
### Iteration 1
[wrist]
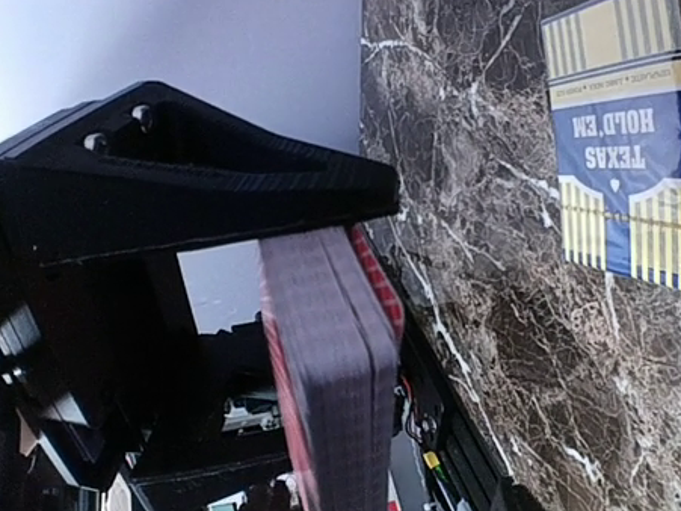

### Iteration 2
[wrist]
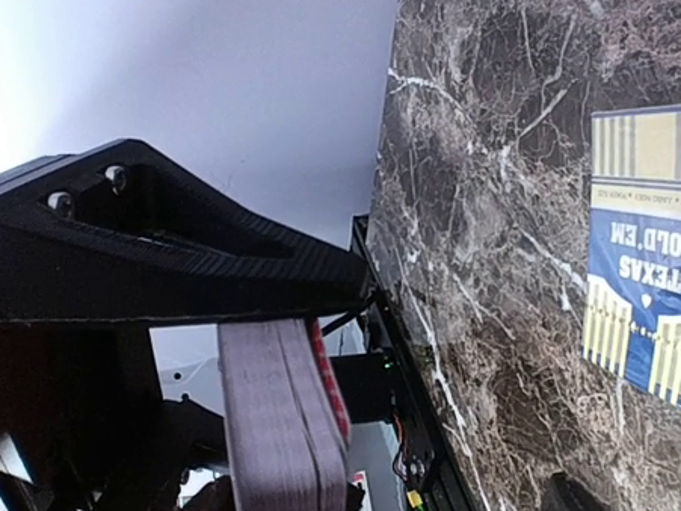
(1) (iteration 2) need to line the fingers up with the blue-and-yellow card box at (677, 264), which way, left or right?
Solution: Right.
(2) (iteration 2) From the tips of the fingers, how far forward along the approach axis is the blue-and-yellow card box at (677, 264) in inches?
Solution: 2.3 inches.
